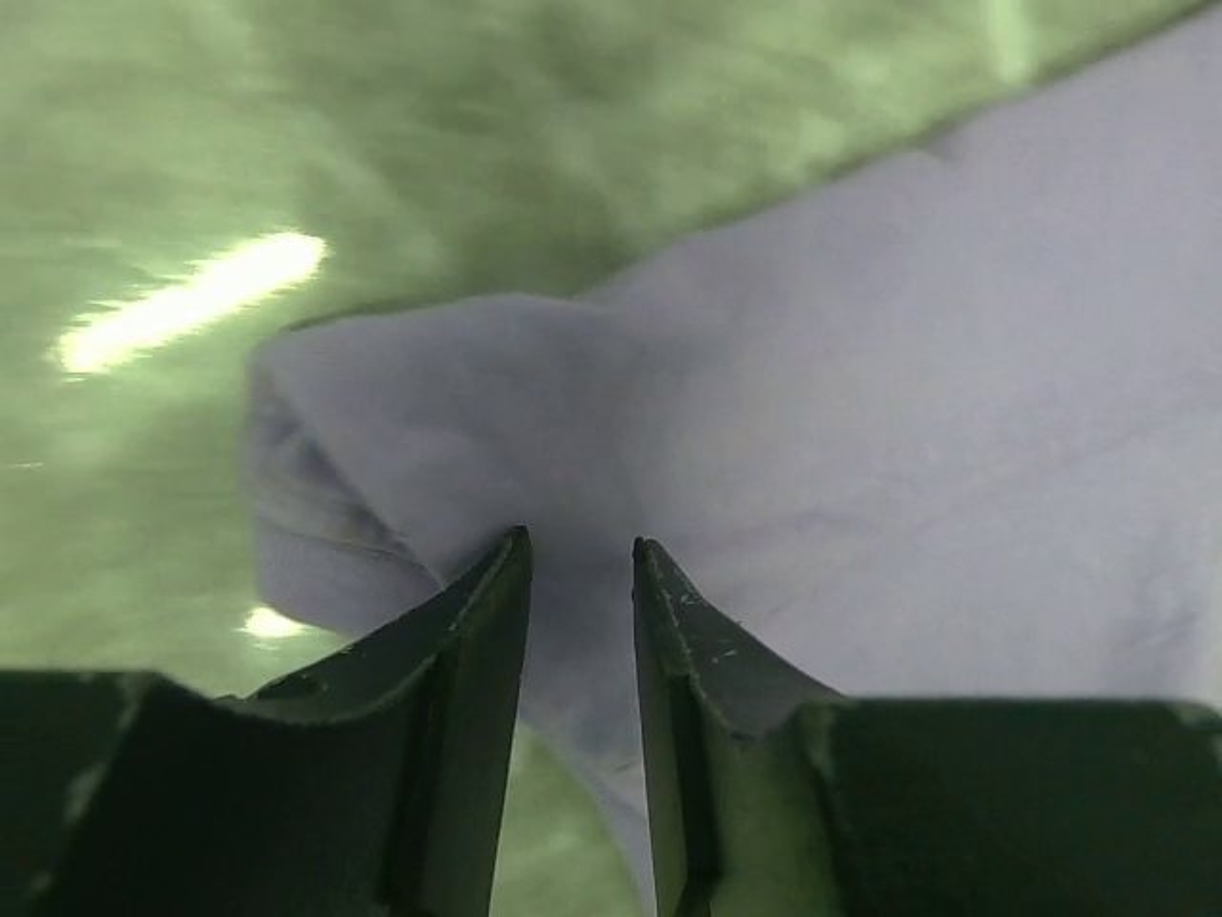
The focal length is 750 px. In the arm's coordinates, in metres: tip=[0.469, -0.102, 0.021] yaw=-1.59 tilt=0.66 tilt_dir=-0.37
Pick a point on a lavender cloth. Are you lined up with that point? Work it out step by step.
Lavender cloth: pixel (905, 405)
Where the gripper would land, going straight down: (566, 531)
Error right in the picture ≈ 0.080 m
Error up in the picture ≈ 0.025 m
Picture right, in the arm's axes = (cos(yaw), sin(yaw)) = (cos(-1.59), sin(-1.59)) = (-0.019, -1.000)
Picture up, in the arm's axes = (-sin(yaw), cos(yaw)) = (1.000, -0.019)
Move = error right × picture right + error up × picture up = 0.080 × (-0.019, -1.000) + 0.025 × (1.000, -0.019) = (0.023, -0.080) m
Goal = tip + move = (0.469, -0.102) + (0.023, -0.080) = (0.492, -0.182) m
Length of the move = √(0.023² + (-0.080)²) = 0.083 m
Lined up (within 0.02 m)? 0.083 ≥ 0.02, so no
